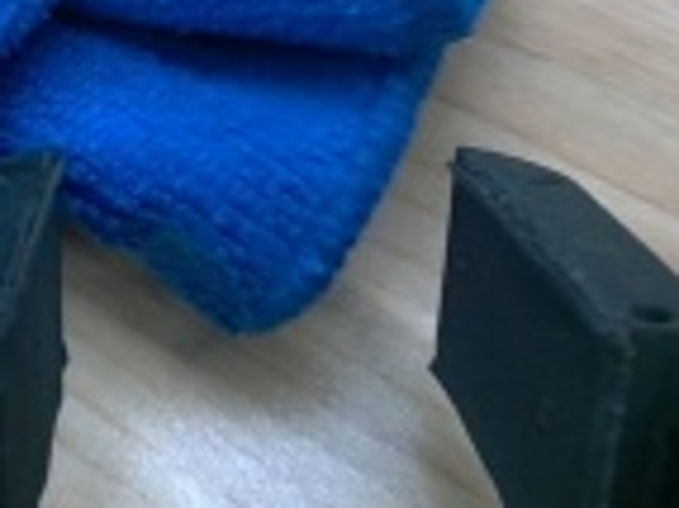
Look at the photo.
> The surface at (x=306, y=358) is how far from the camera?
0.127 m
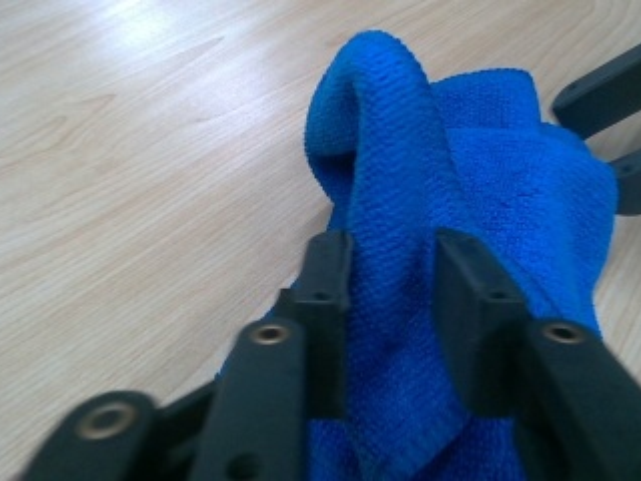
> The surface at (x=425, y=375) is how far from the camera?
0.093 m
